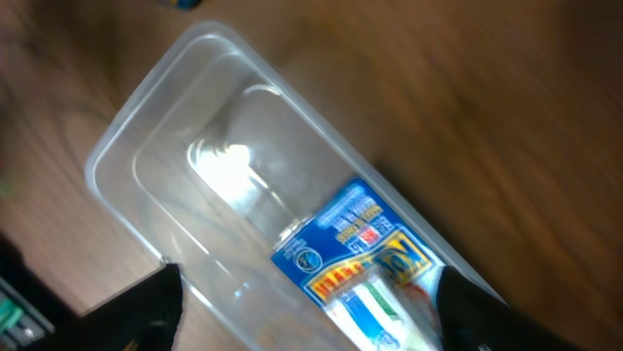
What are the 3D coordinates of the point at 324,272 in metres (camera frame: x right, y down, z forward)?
(0.012, 0.075, 0.242)

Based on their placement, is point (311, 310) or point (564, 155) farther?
point (311, 310)

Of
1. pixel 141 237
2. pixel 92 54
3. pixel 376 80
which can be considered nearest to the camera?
pixel 376 80

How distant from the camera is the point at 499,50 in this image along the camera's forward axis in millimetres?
235

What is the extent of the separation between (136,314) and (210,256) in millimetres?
245

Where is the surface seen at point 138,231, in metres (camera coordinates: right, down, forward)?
(-0.167, 0.056, 0.309)

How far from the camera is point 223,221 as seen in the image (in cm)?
29.4

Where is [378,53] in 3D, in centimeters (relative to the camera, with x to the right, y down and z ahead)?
(5.5, -9.5, 24.7)

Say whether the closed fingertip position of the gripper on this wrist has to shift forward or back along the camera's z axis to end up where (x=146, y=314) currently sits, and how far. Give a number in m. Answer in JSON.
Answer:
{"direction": "back", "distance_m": 0.022}

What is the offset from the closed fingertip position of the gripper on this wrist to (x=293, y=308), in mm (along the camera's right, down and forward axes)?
(-14, 94, 207)

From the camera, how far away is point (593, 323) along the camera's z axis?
0.27m

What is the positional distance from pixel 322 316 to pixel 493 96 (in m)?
0.24

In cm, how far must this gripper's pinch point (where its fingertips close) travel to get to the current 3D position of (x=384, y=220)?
14.7

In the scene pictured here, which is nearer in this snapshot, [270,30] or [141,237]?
[270,30]

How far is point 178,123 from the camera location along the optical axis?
0.28 m

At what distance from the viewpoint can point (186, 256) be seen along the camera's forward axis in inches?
12.07

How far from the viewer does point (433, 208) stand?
26.5 centimetres

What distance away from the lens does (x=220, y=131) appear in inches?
10.88

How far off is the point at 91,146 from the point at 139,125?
5.7 centimetres

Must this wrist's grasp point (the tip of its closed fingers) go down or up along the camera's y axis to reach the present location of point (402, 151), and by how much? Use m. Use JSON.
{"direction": "up", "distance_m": 0.053}

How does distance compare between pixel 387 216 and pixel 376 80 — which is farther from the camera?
pixel 376 80

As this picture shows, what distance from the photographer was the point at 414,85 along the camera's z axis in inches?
9.78

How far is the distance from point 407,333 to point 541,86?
20.9 centimetres

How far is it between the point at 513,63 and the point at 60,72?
1.263ft

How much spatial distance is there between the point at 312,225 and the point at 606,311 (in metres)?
0.26

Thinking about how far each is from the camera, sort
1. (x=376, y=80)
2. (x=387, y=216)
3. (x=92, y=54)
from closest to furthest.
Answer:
(x=387, y=216)
(x=376, y=80)
(x=92, y=54)

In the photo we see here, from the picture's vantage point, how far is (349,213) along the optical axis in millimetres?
236
